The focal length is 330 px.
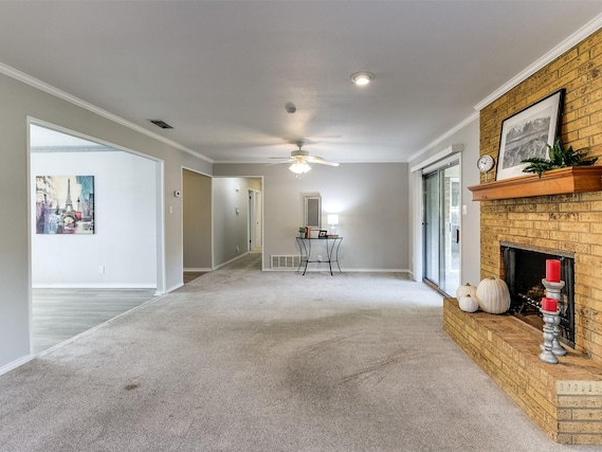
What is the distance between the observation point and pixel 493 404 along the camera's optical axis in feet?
6.98

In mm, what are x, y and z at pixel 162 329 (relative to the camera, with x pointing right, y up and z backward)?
(-1499, -1123, -3654)

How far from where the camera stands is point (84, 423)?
2.02 meters

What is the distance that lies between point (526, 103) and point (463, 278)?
217 cm

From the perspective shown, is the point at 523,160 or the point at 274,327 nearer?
the point at 523,160

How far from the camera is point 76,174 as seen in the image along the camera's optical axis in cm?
580

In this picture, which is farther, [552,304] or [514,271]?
[514,271]

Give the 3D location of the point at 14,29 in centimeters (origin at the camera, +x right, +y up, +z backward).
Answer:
(-180, 124, -214)

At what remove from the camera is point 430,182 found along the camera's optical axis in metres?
5.87

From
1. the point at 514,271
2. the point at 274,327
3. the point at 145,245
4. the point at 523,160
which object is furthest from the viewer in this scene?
the point at 145,245

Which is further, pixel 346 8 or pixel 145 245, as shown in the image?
pixel 145 245

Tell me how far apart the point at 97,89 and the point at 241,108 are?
1.34 metres

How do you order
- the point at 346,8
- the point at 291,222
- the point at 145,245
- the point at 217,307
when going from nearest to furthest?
the point at 346,8 < the point at 217,307 < the point at 145,245 < the point at 291,222

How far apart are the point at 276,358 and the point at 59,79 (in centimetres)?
304

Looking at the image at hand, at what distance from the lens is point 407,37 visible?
216 cm

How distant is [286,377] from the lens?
2.54m

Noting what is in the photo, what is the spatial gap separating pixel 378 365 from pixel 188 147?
4.80m

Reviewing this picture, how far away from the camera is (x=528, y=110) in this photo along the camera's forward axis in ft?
8.79

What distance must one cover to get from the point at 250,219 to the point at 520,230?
349 inches

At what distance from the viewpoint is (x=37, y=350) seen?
123 inches

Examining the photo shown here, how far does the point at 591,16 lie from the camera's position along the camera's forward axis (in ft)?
6.33

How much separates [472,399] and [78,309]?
4.71 metres

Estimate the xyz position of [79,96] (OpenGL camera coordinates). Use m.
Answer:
(-2.17, 1.27, -3.34)
